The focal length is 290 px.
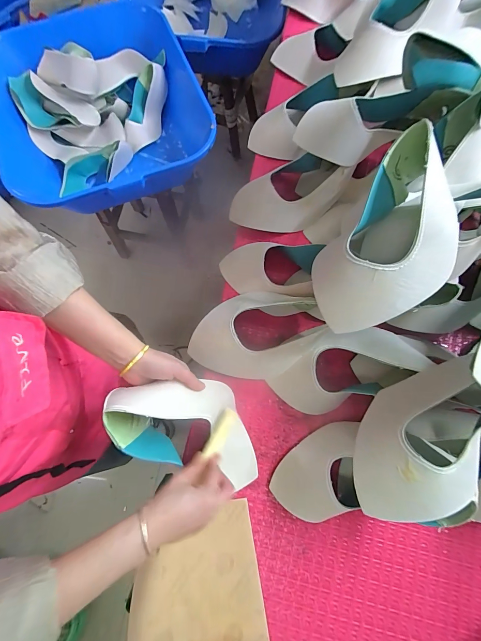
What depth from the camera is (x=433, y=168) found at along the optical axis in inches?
12.63

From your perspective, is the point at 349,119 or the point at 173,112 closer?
the point at 349,119

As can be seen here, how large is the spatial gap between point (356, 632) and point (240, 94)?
6.086ft

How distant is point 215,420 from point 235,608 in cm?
26.2

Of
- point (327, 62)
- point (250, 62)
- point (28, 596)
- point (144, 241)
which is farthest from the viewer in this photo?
point (144, 241)

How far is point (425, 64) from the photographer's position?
0.357 metres

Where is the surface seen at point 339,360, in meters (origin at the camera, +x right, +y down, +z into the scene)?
(0.169, 0.069, 0.500)

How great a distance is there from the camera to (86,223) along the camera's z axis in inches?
57.03

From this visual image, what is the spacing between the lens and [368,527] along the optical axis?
0.437 metres

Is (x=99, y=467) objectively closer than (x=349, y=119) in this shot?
No

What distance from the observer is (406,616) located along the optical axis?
0.414 meters

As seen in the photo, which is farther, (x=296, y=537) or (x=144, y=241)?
(x=144, y=241)

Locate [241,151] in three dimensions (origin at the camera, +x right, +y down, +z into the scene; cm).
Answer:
(0.4, -91.0, 157.1)

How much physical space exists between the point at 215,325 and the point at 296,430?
0.213 metres

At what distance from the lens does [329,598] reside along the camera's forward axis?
1.363ft

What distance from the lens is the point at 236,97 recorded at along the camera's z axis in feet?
4.811

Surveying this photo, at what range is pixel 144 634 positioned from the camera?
15.83 inches

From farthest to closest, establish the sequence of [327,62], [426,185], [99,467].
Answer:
[99,467] → [327,62] → [426,185]

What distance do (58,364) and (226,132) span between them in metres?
1.547

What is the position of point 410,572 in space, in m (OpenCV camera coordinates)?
(0.247, 0.367, 0.425)

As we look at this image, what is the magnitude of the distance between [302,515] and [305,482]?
48 millimetres

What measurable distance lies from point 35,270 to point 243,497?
0.412 metres

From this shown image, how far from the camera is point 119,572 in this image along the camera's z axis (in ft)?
0.951
